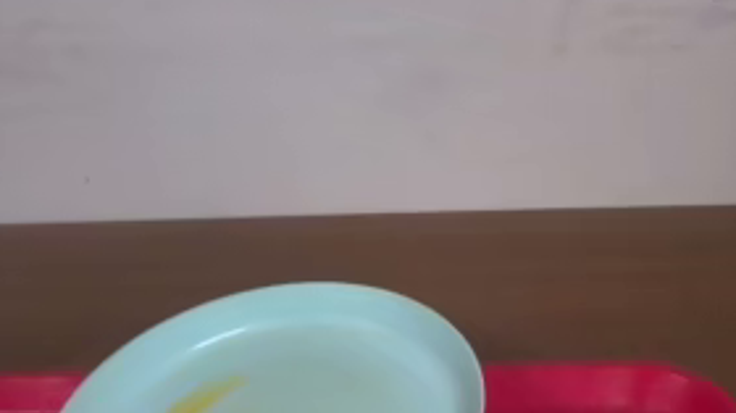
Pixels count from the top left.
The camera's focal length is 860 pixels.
Seen from the camera, the surface at (22, 238) lies at a depth of 68.0 centimeters.
Comparing how far the surface at (655, 309) and the surface at (495, 193) are from the camera, the nearer is the surface at (655, 309).
A straight line from the surface at (647, 82) to the surface at (655, 309) would be 18.2 centimeters long.
As the crow flies, the surface at (46, 40) to the surface at (495, 193) is 33.2 centimeters.
The depth at the surface at (46, 40) is 64.8 centimeters.
The straight-line distance between the surface at (314, 243) and the surface at (22, 238) is 23.0 centimeters.
